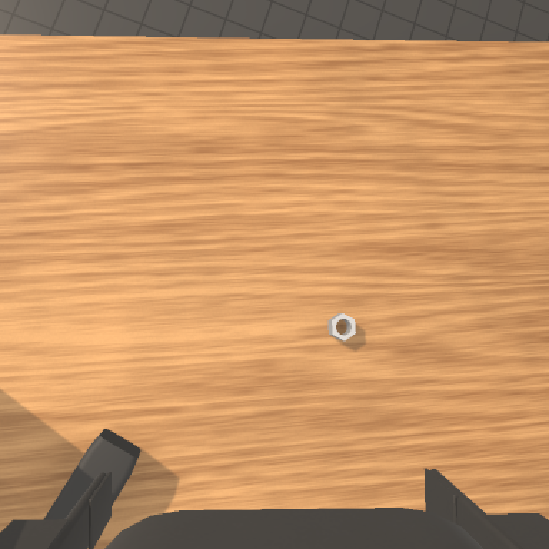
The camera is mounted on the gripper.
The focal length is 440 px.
Would the gripper still be short of the nut at 349,329 after advancing 20 millimetres in the direction it points?
[A] Yes
[B] No
Answer:
[A]
What planar move lines the claw up with the nut at 349,329, no forward motion?
[A] 36 millimetres right / 46 millimetres up
[B] 36 millimetres left / 46 millimetres up
[C] 36 millimetres left / 46 millimetres down
[D] 36 millimetres right / 46 millimetres down
Answer:
[A]
Move the end effector until it points at the plug at 95,462 — how far in each direction, sideways and vertical?
[A] 58 millimetres right / 3 millimetres up
[B] 58 millimetres left / 3 millimetres up
Answer:
[B]
